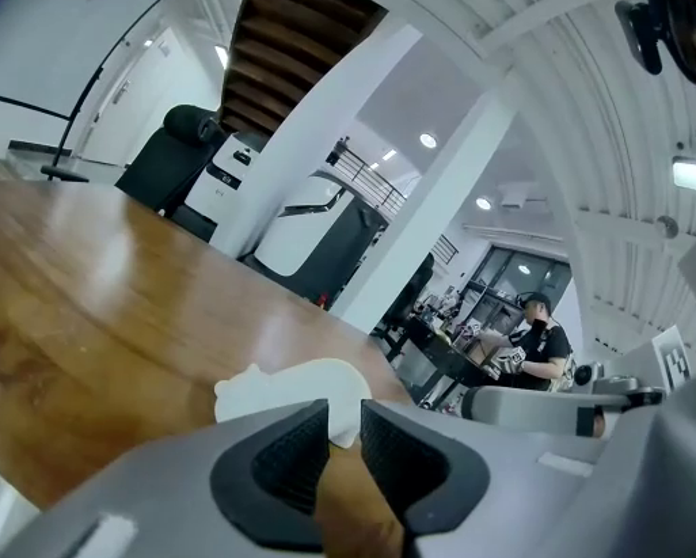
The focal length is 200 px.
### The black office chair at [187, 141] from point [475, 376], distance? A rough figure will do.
192 centimetres

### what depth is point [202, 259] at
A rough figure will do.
41 centimetres

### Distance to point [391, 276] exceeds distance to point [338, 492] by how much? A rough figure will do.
97 centimetres

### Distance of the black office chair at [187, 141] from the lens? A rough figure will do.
62 centimetres

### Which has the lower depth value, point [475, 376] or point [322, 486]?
Point [322, 486]

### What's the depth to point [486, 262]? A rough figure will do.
659 centimetres

